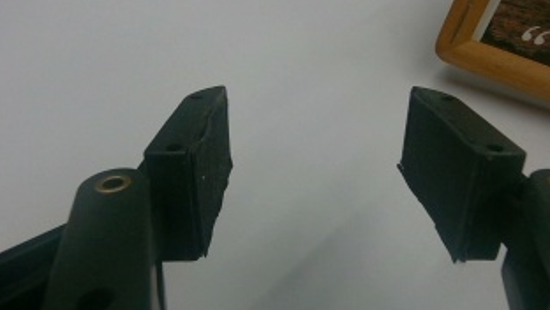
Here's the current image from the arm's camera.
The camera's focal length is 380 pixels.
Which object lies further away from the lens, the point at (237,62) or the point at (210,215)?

the point at (237,62)

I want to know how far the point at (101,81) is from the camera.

roughly 205 millimeters

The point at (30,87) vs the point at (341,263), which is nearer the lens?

the point at (341,263)

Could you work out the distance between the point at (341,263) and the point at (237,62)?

roughly 124 millimeters

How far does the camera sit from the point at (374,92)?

roughly 195 millimeters

